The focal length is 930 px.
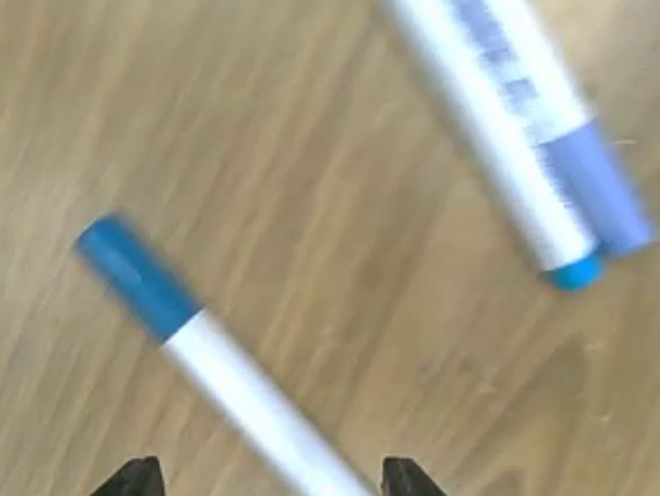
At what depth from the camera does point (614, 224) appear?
20.6 centimetres

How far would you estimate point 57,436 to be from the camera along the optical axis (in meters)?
0.219

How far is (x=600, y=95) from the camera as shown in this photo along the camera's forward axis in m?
0.213

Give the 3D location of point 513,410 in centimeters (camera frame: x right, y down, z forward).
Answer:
(4.4, 3.9, 21.9)

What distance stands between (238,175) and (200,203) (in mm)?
11

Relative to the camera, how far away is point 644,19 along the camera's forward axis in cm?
21.2

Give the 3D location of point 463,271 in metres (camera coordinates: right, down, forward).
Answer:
(0.031, 0.006, 0.216)

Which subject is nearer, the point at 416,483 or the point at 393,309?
the point at 416,483

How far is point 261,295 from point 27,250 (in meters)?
0.056

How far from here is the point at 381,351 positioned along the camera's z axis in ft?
0.715

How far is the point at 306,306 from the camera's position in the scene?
21.7cm

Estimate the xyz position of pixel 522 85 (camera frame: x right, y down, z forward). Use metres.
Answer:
(0.041, -0.034, 0.204)

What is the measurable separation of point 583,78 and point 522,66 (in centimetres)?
1.8

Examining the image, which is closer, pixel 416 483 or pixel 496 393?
pixel 416 483

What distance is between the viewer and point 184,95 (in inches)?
8.38

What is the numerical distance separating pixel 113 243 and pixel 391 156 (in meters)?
0.066

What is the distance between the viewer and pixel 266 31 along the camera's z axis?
21.2cm

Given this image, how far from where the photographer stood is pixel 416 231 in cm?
21.6

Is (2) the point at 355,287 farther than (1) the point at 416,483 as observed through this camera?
Yes

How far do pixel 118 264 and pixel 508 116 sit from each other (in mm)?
92

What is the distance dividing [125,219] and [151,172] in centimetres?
1.2
